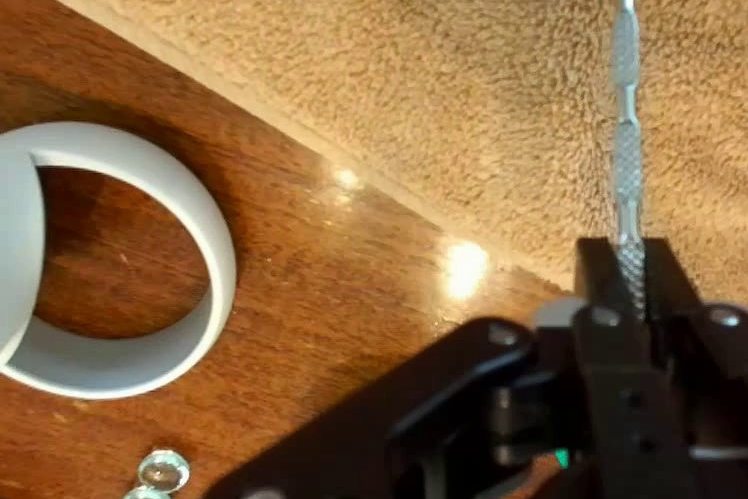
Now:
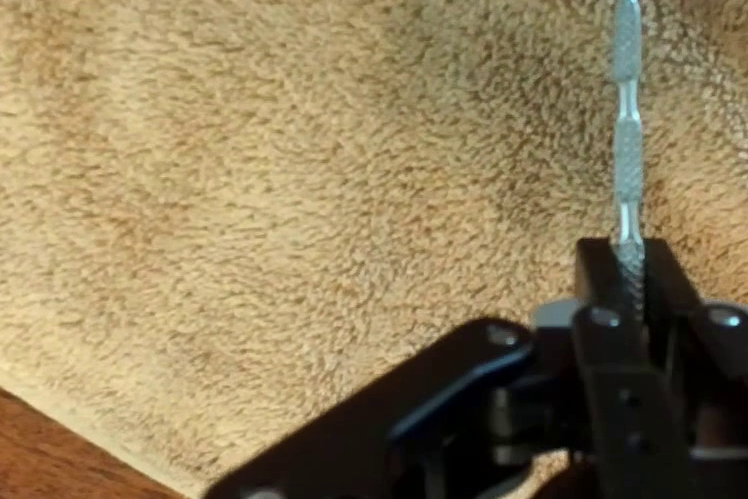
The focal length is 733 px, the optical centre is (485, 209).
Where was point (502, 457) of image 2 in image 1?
on the gripper
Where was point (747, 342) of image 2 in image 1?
on the gripper
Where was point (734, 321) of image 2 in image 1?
on the gripper
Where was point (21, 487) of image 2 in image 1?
[313, 262]
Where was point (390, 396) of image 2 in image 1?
on the gripper
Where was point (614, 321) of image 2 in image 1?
on the gripper
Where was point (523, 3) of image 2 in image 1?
out of view
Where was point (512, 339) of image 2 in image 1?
on the gripper
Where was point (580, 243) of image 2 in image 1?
on the gripper
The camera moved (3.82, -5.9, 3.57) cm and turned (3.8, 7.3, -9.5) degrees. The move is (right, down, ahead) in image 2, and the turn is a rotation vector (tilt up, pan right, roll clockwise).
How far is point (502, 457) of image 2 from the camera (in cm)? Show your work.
Same point in image 1: it moves with the camera, so can't triangulate
Estimated depth ≈ 12.3 cm
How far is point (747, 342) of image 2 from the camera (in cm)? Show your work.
Same point in image 1: it moves with the camera, so can't triangulate
Estimated depth ≈ 11.9 cm
